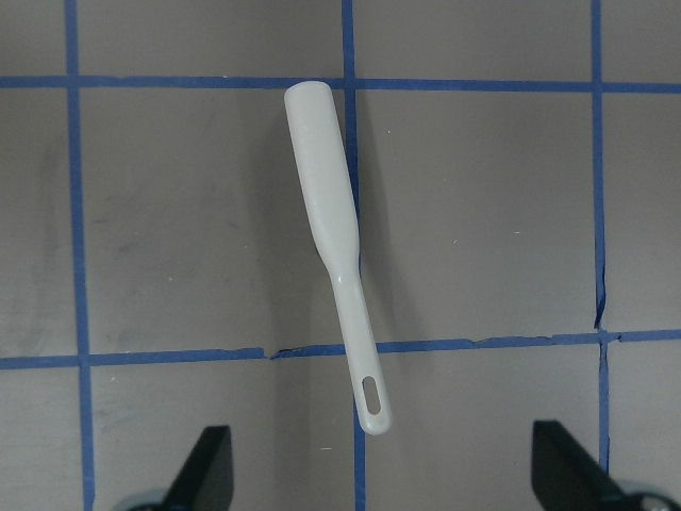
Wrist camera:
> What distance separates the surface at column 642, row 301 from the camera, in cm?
46.5 cm
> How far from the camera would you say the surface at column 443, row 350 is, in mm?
448 mm
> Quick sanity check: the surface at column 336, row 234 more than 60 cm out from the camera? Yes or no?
no
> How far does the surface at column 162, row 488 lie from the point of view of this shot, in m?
0.427 m
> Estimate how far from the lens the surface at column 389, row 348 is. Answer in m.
0.442 m
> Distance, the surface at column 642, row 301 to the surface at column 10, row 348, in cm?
56.6 cm
